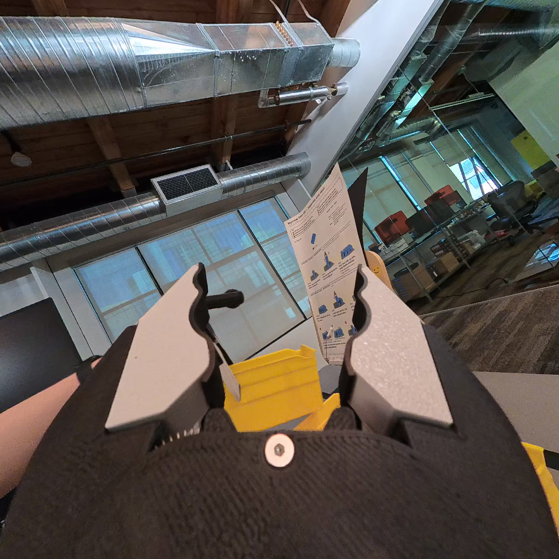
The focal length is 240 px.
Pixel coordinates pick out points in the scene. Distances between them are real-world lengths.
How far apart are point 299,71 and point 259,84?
0.421 meters

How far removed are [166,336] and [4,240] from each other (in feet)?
10.310

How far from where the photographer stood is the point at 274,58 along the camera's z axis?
1.914 m

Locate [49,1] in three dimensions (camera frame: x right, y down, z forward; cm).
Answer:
(-125.8, -152.4, 136.2)

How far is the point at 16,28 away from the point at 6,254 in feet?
5.803

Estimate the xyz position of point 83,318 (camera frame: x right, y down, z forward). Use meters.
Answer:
(-2.200, 0.428, 2.781)

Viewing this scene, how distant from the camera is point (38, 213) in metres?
2.687

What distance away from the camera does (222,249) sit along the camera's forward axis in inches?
142.60

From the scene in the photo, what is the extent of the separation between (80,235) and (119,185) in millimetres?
847

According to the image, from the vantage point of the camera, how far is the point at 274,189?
4154 mm

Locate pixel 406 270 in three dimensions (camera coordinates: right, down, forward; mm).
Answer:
(1953, -145, 3715)

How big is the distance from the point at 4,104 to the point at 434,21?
12.110 ft

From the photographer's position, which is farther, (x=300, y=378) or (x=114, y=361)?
(x=300, y=378)

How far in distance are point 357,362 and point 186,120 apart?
11.305ft

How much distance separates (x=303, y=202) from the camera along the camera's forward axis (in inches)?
154.56

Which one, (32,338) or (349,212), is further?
(32,338)

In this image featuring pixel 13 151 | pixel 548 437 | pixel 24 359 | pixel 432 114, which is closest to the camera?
pixel 548 437

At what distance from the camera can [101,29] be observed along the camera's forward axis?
1.343m

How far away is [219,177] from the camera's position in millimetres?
2994

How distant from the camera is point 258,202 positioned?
13.337 feet

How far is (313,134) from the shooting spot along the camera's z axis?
10.945 ft

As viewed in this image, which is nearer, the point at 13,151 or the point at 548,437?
the point at 548,437

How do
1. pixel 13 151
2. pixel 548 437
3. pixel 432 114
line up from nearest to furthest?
pixel 548 437 → pixel 13 151 → pixel 432 114
